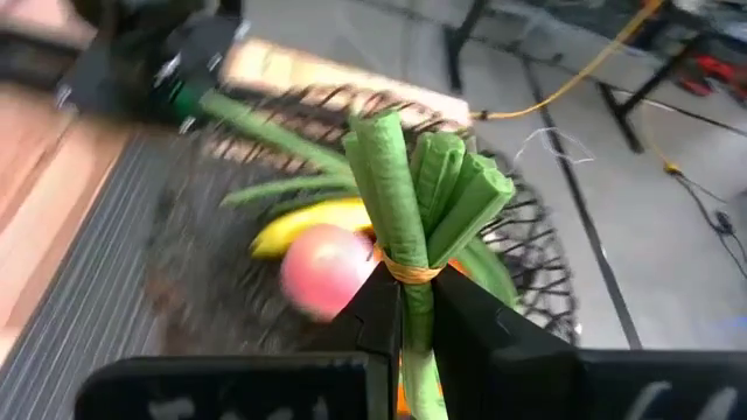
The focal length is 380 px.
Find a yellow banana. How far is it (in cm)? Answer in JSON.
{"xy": [341, 211], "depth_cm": 31.7}
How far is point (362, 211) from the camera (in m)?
0.326
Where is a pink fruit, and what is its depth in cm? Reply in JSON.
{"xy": [328, 267], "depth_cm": 26.9}
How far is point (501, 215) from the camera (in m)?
0.377
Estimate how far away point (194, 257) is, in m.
0.321
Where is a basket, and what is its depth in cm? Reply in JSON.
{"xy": [224, 310], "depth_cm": 30.4}
